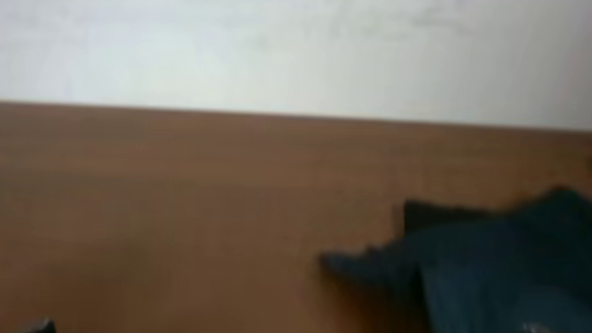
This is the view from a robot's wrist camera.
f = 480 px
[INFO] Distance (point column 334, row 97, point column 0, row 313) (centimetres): 43.6
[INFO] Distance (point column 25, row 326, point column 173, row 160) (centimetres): 24.0
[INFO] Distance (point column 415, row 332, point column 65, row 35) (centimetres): 53.9
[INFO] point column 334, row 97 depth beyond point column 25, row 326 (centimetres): 26.0
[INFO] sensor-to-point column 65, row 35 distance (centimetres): 60.0
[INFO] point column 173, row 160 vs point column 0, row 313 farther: point column 173, row 160
